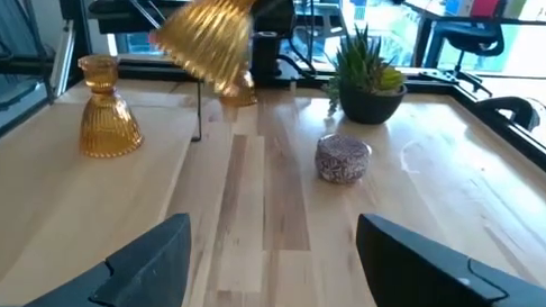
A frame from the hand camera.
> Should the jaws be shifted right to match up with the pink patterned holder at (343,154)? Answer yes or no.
Yes.
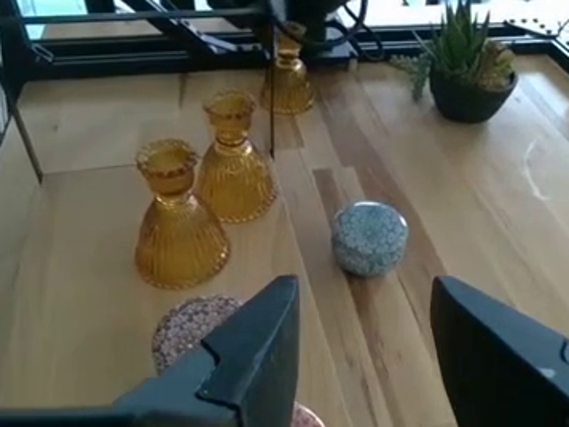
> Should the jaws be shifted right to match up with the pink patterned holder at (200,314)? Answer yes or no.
No.
